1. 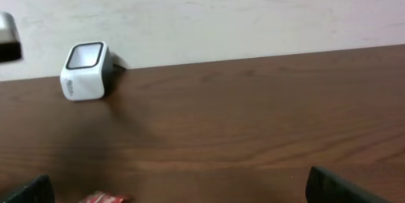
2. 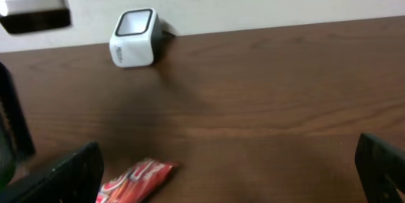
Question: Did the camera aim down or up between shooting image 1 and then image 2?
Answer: down

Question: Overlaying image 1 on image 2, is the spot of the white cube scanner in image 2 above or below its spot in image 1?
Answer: above

